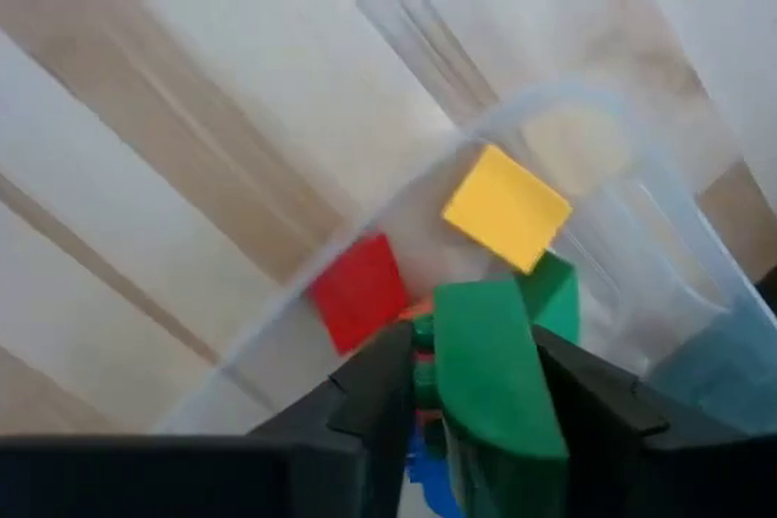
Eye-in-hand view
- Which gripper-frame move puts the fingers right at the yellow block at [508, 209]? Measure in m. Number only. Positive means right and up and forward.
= (0.02, 0.02, 0.07)
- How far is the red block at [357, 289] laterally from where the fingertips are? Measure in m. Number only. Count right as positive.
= -0.04
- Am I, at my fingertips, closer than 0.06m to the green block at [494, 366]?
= yes
